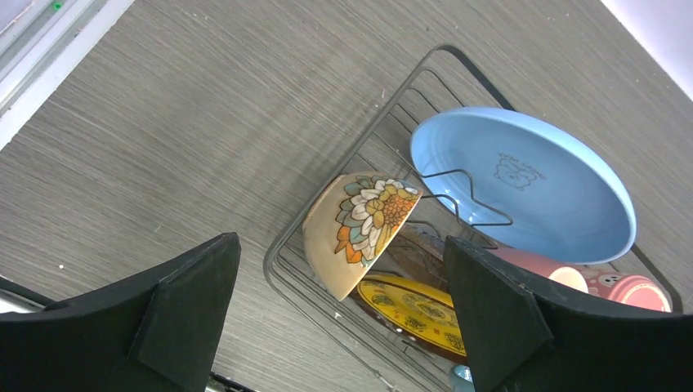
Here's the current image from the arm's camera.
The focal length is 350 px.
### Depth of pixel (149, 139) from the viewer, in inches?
The camera is 12.4 in from pixel (149, 139).

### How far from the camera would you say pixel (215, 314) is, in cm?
Looks like 12.0 cm.

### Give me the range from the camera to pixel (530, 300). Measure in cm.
I'd estimate 7.8 cm.

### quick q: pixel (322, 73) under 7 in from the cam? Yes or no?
no

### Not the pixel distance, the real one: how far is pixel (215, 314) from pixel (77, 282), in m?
Close to 0.248 m.

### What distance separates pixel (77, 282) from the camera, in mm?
Its depth is about 289 mm.

